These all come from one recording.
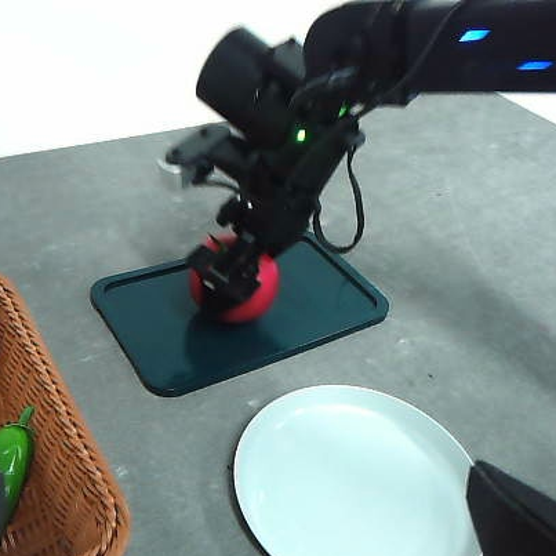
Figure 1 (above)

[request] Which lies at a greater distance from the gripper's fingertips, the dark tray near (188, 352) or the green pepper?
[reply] The dark tray
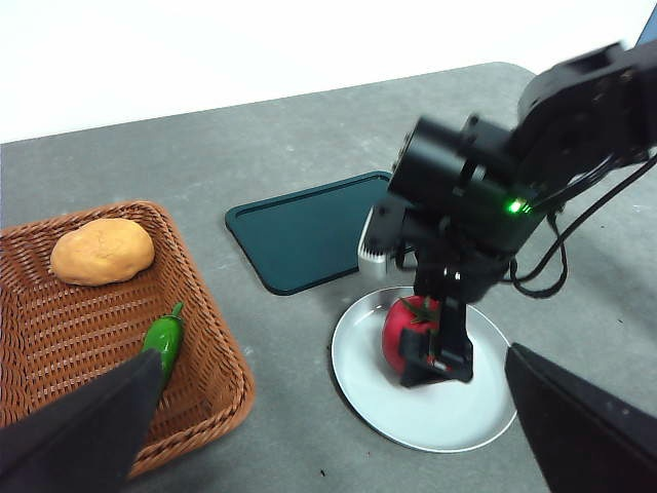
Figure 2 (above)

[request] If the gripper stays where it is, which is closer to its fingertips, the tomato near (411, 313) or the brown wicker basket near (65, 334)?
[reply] The tomato
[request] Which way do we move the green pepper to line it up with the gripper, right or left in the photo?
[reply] Right
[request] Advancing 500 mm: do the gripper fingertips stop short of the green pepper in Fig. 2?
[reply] No
